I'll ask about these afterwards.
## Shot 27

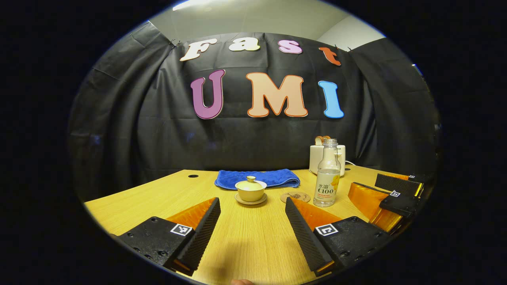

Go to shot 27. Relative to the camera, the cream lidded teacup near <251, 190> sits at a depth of 0.291 m.
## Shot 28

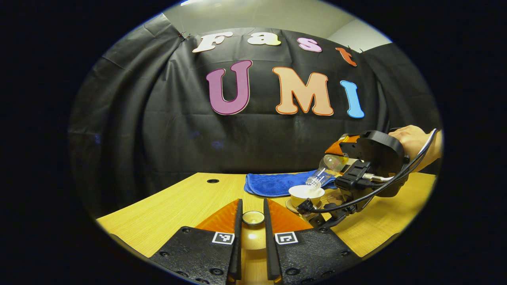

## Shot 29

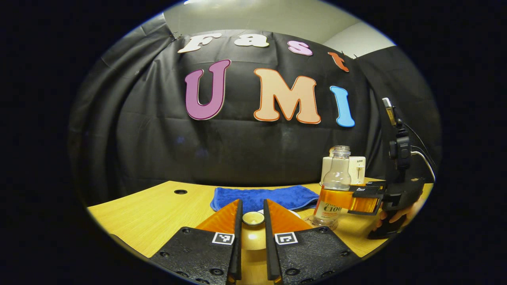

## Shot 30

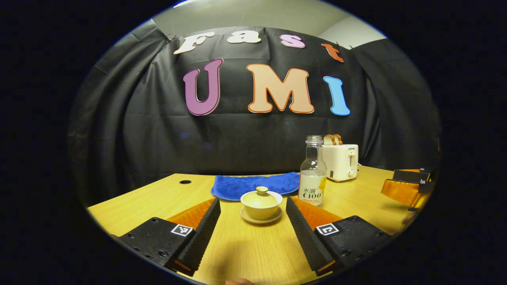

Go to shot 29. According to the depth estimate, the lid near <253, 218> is 0.115 m from the camera.
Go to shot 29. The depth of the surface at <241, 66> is 0.544 m.
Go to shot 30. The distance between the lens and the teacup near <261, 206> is 0.209 m.
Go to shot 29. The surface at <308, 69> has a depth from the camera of 0.578 m.
